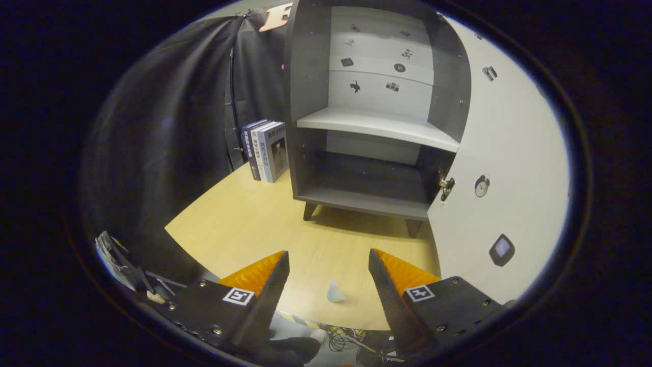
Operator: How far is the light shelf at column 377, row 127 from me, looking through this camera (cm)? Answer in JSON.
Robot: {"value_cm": 27.8}
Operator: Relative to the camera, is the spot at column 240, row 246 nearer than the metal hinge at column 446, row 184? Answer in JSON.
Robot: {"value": false}
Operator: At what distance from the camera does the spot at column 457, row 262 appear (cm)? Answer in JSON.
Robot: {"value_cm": 18.7}
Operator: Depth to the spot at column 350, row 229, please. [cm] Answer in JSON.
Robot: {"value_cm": 44.0}
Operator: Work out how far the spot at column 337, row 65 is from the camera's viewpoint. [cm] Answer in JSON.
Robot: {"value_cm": 40.5}
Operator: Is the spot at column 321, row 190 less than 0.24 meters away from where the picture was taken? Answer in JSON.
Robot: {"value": false}
